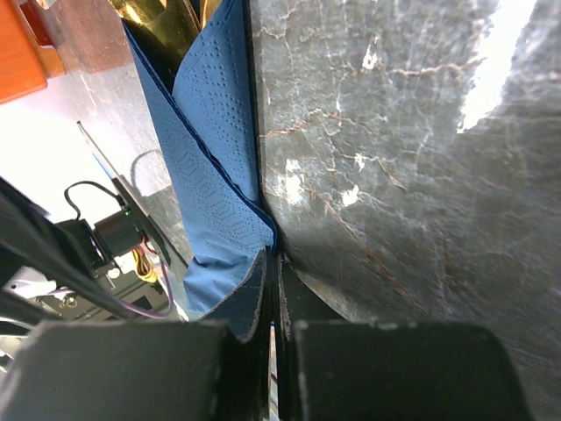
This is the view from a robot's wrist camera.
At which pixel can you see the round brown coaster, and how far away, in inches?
I don't see a round brown coaster.
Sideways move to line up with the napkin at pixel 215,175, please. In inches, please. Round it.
Left: 1 inch.
